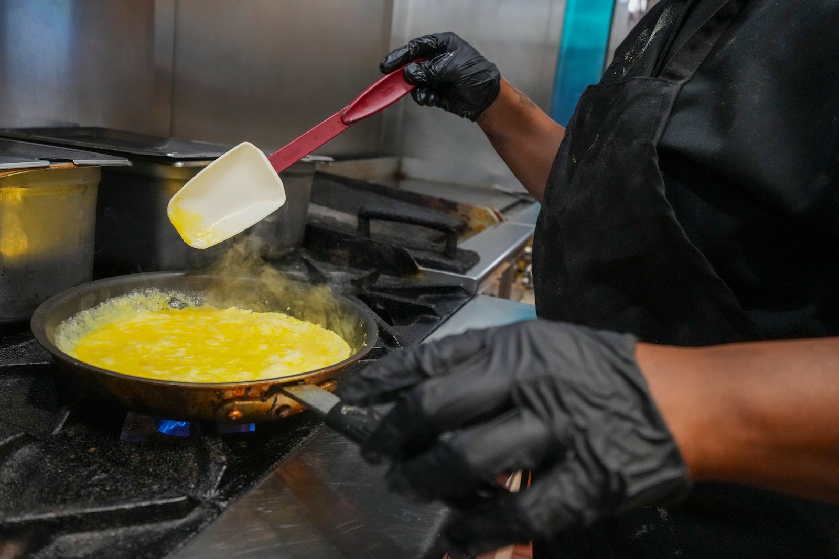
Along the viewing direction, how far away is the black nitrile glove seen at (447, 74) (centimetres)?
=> Around 83.0 cm.
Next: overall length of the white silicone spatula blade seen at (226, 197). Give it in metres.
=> About 0.099 m.
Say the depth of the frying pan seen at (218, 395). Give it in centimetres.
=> 53.2 cm from the camera.
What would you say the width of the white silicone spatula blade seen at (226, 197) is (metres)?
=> Around 0.065 m across.
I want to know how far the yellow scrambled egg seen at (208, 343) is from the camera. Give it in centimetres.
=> 69.0 cm.
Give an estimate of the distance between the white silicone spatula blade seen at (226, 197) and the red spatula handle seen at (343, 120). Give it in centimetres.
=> Around 12.8 cm.
